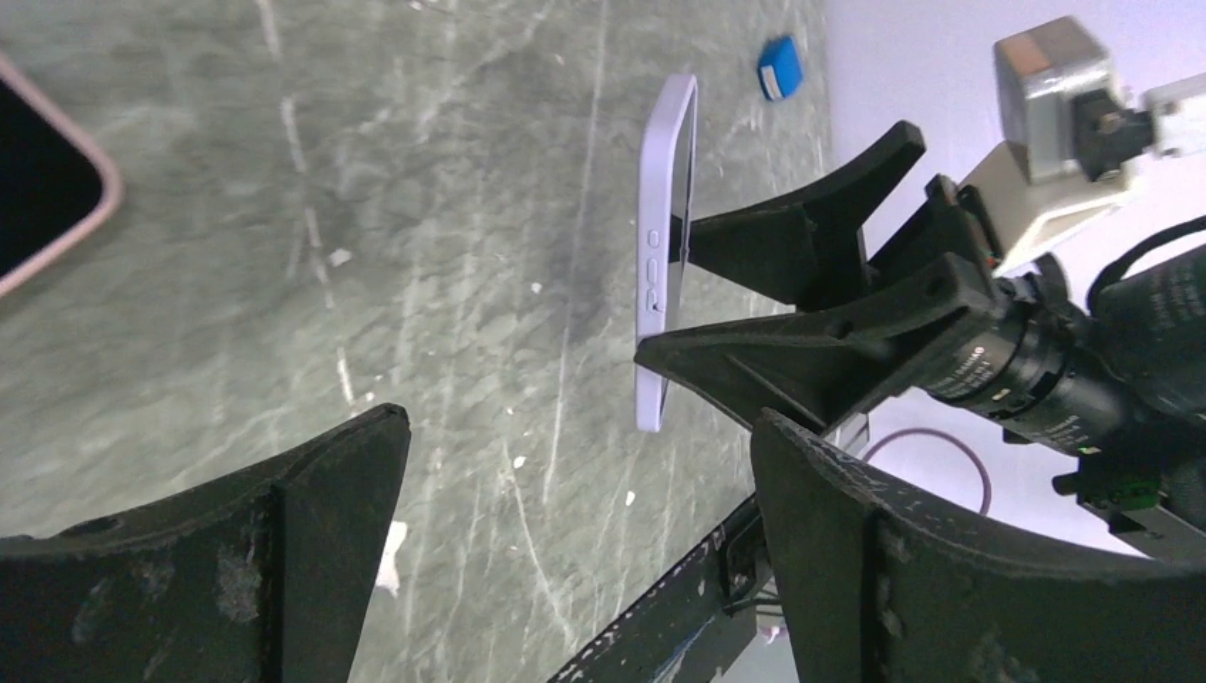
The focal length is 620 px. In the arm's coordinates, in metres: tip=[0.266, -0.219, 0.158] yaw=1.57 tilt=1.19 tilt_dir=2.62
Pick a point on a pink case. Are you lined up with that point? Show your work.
Pink case: at (44, 187)
Going straight down, the gripper lands at: (299, 396)
Error right in the picture ≈ -0.080 m
Error up in the picture ≈ 0.062 m
Picture right, in the arm's axes = (cos(yaw), sin(yaw)) = (cos(1.57), sin(1.57)) = (0.001, 1.000)
Picture up, in the arm's axes = (-sin(yaw), cos(yaw)) = (-1.000, 0.001)
Move = error right × picture right + error up × picture up = -0.080 × (0.001, 1.000) + 0.062 × (-1.000, 0.001) = (-0.062, -0.080) m
Target = tip + move = (0.266, -0.219) + (-0.062, -0.080) = (0.204, -0.299) m
Length of the move = √((-0.062)² + (-0.080)²) = 0.101 m
Lined up (within 0.02 m)? 0.101 ≥ 0.02, so no
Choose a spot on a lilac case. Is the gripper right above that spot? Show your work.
Lilac case: at (659, 256)
Going straight down, the gripper lands at: (299, 396)
Error right in the picture ≈ 0.073 m
Error up in the picture ≈ 0.054 m
Picture right, in the arm's axes = (cos(yaw), sin(yaw)) = (cos(1.57), sin(1.57)) = (0.001, 1.000)
Picture up, in the arm's axes = (-sin(yaw), cos(yaw)) = (-1.000, 0.001)
Move = error right × picture right + error up × picture up = 0.073 × (0.001, 1.000) + 0.054 × (-1.000, 0.001) = (-0.054, 0.073) m
Target = tip + move = (0.266, -0.219) + (-0.054, 0.073) = (0.212, -0.146) m
Length of the move = √((-0.054)² + 0.073²) = 0.091 m
Lined up (within 0.02 m)? 0.091 ≥ 0.02, so no
